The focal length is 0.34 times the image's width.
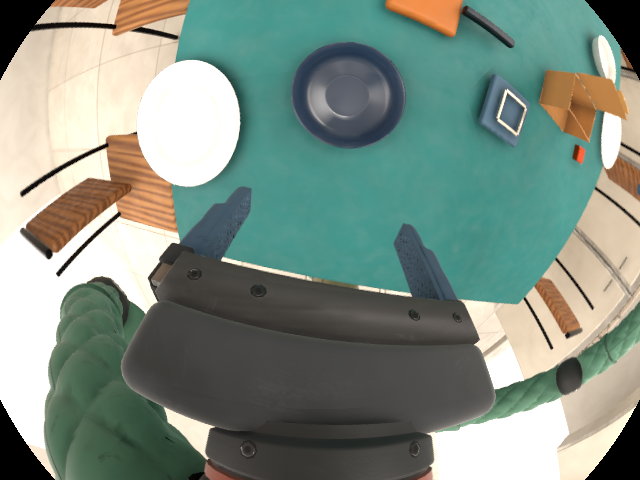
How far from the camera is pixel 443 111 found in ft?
0.971

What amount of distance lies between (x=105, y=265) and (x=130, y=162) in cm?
240.6

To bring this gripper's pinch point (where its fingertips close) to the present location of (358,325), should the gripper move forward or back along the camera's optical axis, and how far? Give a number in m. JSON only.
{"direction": "back", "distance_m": 0.095}

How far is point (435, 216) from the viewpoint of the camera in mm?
423

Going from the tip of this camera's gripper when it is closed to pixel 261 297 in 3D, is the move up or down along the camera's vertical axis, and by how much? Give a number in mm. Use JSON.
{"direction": "down", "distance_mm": 33}

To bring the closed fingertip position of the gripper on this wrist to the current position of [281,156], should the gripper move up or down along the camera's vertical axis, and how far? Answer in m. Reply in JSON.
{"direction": "up", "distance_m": 0.135}

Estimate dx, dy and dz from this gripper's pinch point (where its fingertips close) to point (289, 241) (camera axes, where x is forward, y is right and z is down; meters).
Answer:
(0.327, -0.074, 0.020)

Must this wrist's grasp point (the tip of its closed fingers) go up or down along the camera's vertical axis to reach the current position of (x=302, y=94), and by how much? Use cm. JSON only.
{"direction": "up", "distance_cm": 21.0}

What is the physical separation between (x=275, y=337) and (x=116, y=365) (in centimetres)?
12.2

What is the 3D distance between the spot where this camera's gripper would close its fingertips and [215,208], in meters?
0.076

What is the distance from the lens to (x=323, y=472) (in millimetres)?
20

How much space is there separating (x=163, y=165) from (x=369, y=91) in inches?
16.88

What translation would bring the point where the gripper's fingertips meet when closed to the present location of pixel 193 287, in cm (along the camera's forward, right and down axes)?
(-9.9, -4.1, 3.0)

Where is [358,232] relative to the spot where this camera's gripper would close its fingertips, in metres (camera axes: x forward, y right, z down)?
(0.305, 0.077, 0.001)

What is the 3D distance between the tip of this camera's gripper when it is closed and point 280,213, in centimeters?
30.1

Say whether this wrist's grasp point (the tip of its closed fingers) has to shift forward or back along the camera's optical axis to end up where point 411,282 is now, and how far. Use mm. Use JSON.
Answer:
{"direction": "back", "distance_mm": 29}

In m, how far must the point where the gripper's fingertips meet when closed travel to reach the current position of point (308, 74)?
0.263

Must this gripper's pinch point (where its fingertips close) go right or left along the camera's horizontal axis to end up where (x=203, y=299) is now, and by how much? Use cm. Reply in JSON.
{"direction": "left", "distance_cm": 3.7}

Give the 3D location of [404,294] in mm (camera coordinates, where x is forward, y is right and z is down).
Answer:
(1733, 734, 473)

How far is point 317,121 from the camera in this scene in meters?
0.312
